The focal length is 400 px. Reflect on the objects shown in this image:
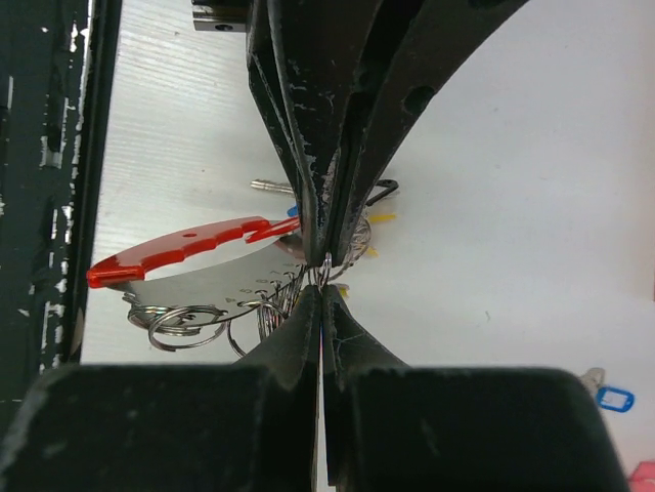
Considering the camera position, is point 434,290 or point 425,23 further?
point 434,290

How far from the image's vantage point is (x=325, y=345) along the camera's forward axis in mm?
92

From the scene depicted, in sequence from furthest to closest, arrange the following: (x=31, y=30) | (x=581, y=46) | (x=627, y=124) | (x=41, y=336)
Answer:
1. (x=627, y=124)
2. (x=581, y=46)
3. (x=41, y=336)
4. (x=31, y=30)

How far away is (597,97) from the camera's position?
12.62 inches

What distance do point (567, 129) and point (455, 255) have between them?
13.7 cm

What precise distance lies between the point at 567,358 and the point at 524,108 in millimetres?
226

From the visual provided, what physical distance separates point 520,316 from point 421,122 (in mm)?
186

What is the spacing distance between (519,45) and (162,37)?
0.254 metres

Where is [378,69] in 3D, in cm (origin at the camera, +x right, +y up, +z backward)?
(1.2, 4.1, -9.1)

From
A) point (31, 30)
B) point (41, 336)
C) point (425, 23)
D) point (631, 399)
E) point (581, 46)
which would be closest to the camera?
point (425, 23)

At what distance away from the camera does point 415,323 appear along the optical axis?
322 millimetres

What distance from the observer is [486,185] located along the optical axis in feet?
1.029

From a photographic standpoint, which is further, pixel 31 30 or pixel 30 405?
pixel 31 30

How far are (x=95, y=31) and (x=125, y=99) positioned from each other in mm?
41

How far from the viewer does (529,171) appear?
32.0 cm

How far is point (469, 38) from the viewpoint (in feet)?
0.270

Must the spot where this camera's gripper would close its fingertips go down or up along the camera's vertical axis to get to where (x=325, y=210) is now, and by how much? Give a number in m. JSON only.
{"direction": "up", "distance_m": 0.029}

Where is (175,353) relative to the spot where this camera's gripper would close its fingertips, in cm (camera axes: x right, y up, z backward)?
(-10.7, -5.9, -13.5)

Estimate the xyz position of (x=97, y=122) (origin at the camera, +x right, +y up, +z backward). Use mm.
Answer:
(-144, 78, -249)

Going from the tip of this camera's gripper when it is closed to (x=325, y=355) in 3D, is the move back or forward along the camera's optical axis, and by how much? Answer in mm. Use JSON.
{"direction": "back", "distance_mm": 63}

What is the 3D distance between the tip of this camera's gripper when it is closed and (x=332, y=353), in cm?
6.6

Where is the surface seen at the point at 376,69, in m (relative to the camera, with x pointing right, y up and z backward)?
(0.011, 0.041, -0.091)

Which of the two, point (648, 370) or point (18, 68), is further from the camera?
point (648, 370)

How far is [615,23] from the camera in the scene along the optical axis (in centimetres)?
31.2

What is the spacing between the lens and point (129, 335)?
27.6 centimetres

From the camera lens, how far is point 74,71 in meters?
0.240

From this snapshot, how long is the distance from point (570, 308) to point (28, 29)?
447 mm
